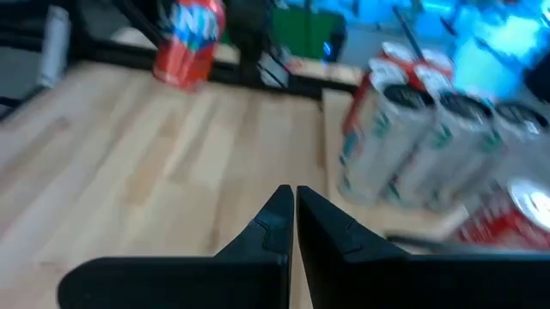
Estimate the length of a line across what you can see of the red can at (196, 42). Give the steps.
Actual span ≈ 5.2 cm
Endpoints: (171, 35), (214, 48)
Span in pixels = √((214 − 171)² + (48 − 35)²) = 45 px
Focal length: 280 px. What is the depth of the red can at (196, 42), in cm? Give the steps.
Depth = focal length × actual span / span in pixels = 280 × 5.2 / 45 = 32.4 cm
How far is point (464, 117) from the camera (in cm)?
27.4
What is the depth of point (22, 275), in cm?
29.7
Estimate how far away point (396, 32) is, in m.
3.452
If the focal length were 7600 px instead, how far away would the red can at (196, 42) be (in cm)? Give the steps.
Depth = focal length × actual span / span in pixels = 7600 × 5.2 / 45 = 878.2 cm
